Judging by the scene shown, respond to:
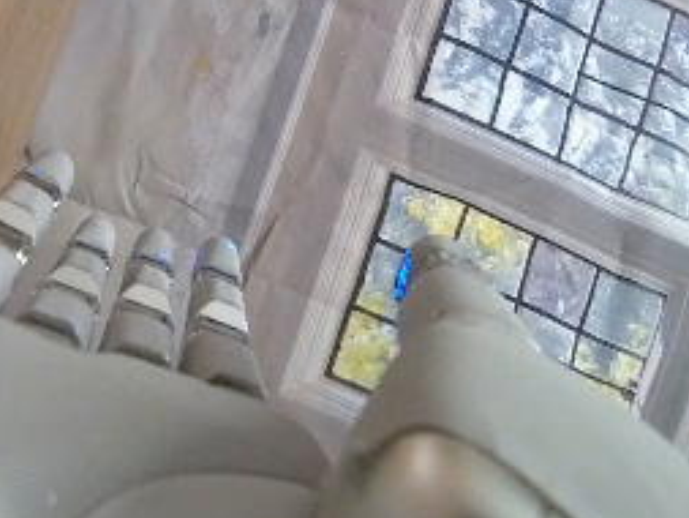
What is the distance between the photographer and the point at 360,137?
52.6 cm

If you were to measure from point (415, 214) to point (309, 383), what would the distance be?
156mm

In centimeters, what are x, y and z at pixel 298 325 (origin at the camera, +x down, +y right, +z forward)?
(4.9, -4.2, 50.4)

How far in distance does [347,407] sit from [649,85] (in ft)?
1.246

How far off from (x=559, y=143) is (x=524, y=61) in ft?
0.236

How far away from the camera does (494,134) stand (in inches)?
22.27

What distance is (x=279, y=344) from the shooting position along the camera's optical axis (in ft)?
1.637

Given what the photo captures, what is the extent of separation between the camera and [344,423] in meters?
0.516

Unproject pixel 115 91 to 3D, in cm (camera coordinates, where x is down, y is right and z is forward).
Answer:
(-12.9, -19.0, 47.1)

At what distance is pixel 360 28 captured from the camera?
20.88 inches

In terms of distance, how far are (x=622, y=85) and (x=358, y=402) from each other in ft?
1.149

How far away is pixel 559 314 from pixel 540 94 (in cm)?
17.5

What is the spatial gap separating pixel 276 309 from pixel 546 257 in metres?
0.236

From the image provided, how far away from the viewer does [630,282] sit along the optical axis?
2.013ft

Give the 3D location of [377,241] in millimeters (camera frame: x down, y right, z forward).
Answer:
(-15, 21, 526)

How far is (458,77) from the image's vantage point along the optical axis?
0.556 meters

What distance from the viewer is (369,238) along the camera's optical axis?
524 millimetres

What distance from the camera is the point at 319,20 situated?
20.49 inches

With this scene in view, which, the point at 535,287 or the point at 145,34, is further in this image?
the point at 535,287
